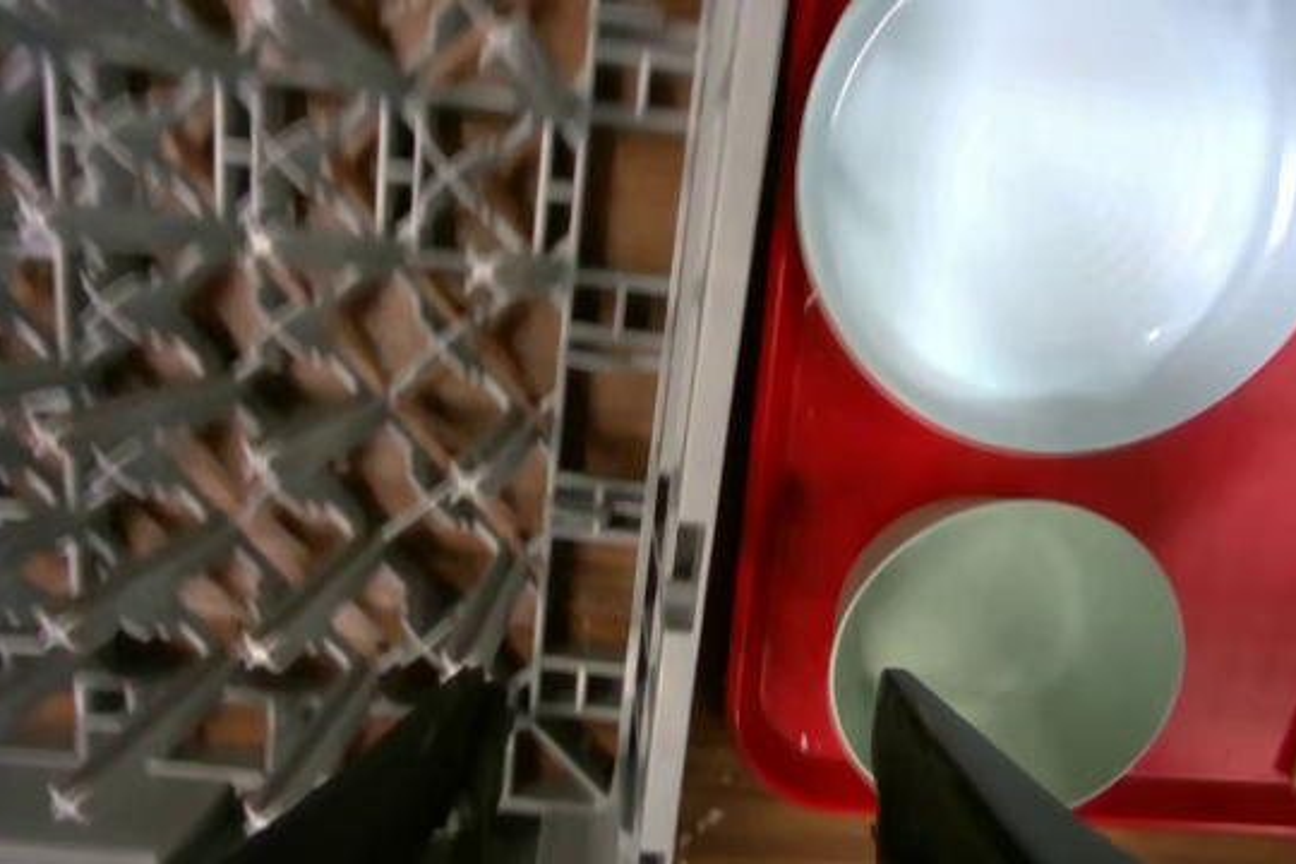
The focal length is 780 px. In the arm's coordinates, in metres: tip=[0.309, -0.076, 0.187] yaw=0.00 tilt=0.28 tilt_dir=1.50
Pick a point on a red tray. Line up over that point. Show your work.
Red tray: at (1256, 493)
Going straight down, the gripper lands at: (678, 433)
Offset right in the image ~ 0.223 m
Offset up in the image ~ -0.023 m
Image right, in the arm's axes = (cos(yaw), sin(yaw)) = (cos(0.00), sin(0.00)) = (1.000, 0.000)
Image up, in the arm's axes = (-sin(yaw), cos(yaw)) = (0.000, 1.000)
Move = offset right * image right + offset up * image up = 0.223 * (1.000, 0.000) + (-0.023) * (0.000, 1.000) = (0.223, -0.023) m
Target = tip + move = (0.309, -0.076) + (0.223, -0.023) = (0.532, -0.099) m
Distance to move = sqrt(0.223**2 + (-0.023)**2) = 0.224 m
Lined up before the move (within 0.02 m)? 0.224 >= 0.02, so no
